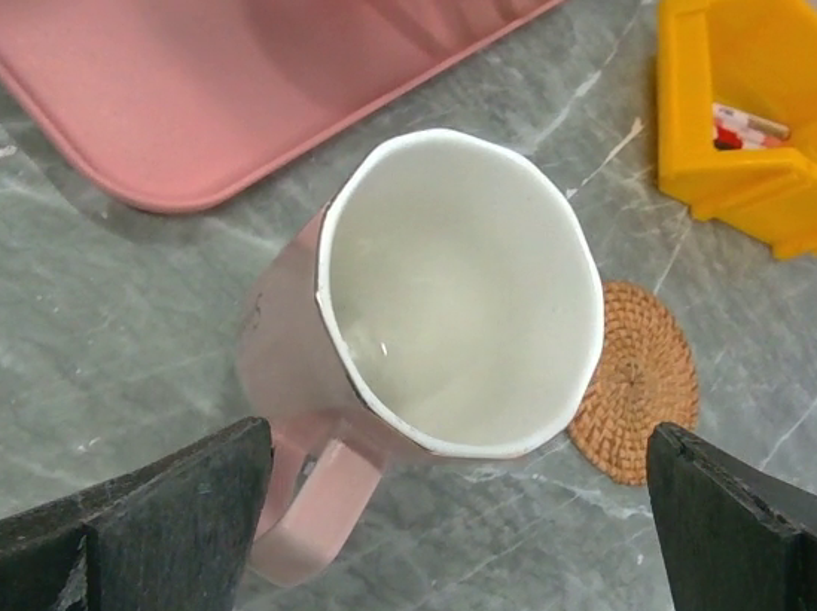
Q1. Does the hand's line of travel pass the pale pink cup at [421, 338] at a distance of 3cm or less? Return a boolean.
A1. false

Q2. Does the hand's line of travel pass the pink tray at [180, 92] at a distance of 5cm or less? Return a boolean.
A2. false

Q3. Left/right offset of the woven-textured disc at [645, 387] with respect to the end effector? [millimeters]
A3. 92 to the right

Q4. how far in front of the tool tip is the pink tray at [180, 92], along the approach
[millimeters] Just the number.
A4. 141

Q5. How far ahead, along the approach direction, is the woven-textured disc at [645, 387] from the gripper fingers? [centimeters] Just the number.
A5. 12.7

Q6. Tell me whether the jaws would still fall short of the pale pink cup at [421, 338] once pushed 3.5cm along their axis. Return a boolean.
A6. true

